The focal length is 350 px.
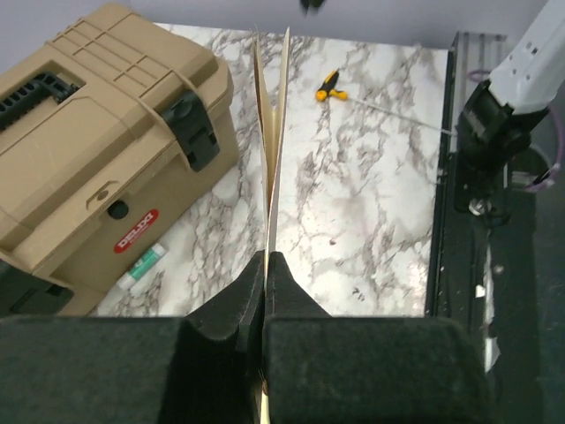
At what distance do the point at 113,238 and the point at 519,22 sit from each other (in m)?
0.80

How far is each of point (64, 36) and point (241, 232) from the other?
352mm

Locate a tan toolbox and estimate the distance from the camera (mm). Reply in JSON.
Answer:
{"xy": [80, 150], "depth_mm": 360}

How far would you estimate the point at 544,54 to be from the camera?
357 millimetres

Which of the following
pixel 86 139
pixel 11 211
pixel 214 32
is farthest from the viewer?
pixel 214 32

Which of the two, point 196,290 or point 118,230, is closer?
point 118,230

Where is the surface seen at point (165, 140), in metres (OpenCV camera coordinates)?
(-0.139, -0.087, 0.400)

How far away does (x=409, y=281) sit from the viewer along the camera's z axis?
48.4cm

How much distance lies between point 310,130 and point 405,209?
219 mm

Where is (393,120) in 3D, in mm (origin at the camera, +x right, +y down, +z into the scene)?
(192, -171, 615)

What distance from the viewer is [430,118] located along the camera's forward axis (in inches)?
24.01

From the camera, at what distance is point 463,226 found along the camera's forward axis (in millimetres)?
512

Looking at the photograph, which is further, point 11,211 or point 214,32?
point 214,32

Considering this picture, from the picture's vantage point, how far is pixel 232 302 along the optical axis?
0.295 feet

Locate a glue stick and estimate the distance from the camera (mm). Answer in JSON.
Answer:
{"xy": [142, 263], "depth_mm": 511}

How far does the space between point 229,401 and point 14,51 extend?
82.2 cm

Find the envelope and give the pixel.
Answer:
[272,132]

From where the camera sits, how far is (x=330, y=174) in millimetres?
575

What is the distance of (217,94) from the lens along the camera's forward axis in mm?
426

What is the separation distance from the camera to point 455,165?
552 millimetres
